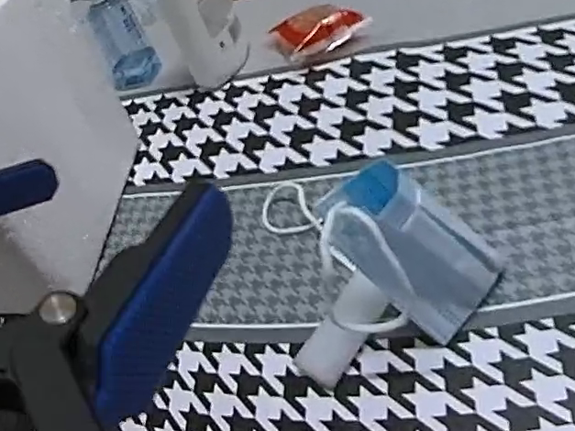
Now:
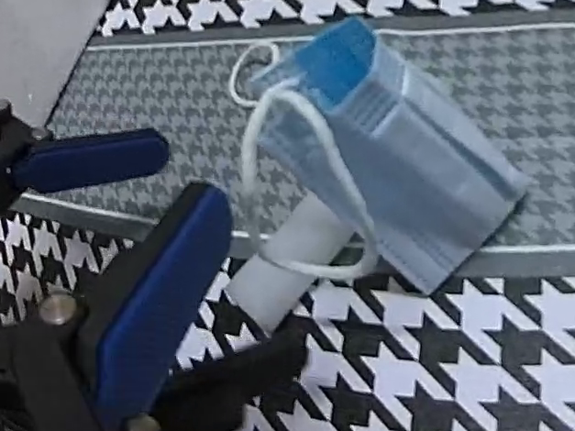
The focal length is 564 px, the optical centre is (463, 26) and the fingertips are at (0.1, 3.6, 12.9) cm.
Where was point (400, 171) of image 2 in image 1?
[422, 254]
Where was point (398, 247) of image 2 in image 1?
[421, 311]
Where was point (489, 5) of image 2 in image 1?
[458, 138]
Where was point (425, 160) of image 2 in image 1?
[437, 246]
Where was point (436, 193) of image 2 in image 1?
[447, 269]
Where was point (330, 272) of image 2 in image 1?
[376, 329]
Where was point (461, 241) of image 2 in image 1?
[464, 304]
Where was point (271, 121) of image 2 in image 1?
[337, 228]
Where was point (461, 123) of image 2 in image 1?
[456, 222]
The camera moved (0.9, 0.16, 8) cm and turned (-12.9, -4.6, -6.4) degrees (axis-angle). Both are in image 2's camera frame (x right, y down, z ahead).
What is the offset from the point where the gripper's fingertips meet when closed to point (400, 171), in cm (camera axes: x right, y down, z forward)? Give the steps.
Same point in image 1: (422, 254)
Lens distortion: too large to triangulate
Depth by eye ~ 13.4 cm
Right of the camera = (x - centre x) * depth / focal length = (400 - 463) * 13.4 / 564 = -1.5 cm
Down from the camera = (y - centre y) * depth / focal length = (171 - 26) * 13.4 / 564 = 3.4 cm
Offset = (right, down, depth) - fingertips = (-1.5, 3.4, 13.4) - (0.1, 3.6, 12.9) = (-1.6, -0.2, 0.5) cm
Between the fingers? yes
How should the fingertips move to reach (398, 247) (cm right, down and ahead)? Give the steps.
Same point in image 1: (421, 311)
Lens distortion: too large to triangulate
Depth by eye ~ 15.3 cm
Right of the camera ~ -1.9 cm
Down from the camera ~ 6.4 cm
Offset = (right, down, depth) - fingertips = (-1.9, 6.4, 15.3) - (0.1, 3.6, 12.9) = (-2.0, 2.8, 2.4) cm
Between the fingers? no
